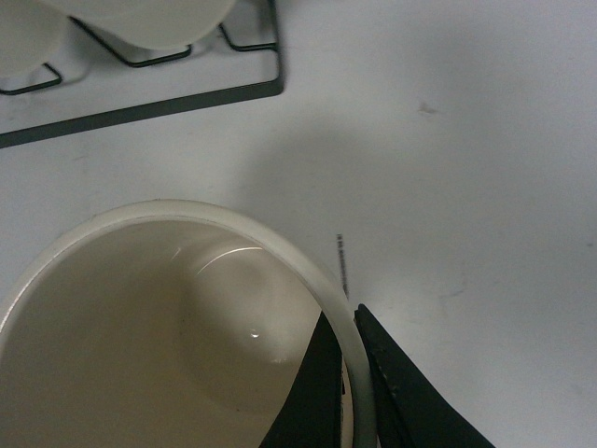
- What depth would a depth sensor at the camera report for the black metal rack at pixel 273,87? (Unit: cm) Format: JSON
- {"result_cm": 21.4}
